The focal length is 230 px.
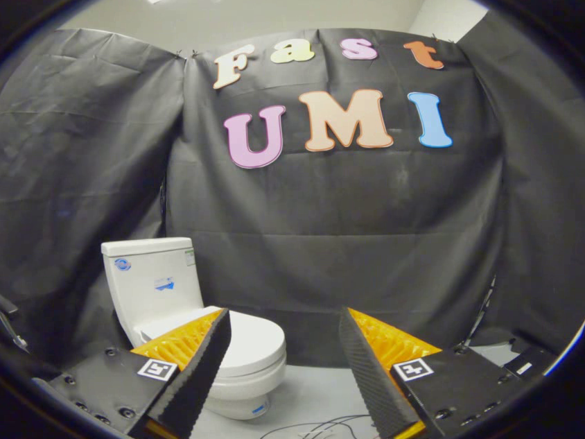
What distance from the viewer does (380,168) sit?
749 millimetres

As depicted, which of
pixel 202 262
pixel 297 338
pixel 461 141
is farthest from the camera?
pixel 202 262

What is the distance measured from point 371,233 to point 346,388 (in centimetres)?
70.9

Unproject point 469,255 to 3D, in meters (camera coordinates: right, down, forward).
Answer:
(0.671, 0.151, 0.659)

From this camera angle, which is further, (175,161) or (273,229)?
(175,161)

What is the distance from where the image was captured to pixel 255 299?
2.973 ft

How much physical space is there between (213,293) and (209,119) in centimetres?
95.1

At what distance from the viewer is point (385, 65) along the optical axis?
0.704 m

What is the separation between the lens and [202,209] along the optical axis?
3.194ft

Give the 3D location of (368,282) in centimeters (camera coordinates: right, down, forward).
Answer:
(28.1, 26.7, 77.9)

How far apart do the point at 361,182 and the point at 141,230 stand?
982 mm

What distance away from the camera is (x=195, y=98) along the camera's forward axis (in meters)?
0.962

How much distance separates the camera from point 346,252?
0.805 m

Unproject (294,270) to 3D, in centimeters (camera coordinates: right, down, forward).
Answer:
(0.7, 22.8, 86.2)

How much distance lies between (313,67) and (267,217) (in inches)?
31.10

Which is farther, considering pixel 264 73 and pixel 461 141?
pixel 264 73

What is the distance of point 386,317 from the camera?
0.749 meters

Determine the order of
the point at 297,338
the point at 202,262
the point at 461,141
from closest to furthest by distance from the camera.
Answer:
the point at 461,141 < the point at 297,338 < the point at 202,262

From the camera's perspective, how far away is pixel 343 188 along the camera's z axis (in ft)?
2.622

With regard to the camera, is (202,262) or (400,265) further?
(202,262)

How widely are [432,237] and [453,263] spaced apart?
14.8 cm

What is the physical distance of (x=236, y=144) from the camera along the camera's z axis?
92.8 cm

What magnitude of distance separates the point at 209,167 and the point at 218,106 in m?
0.368
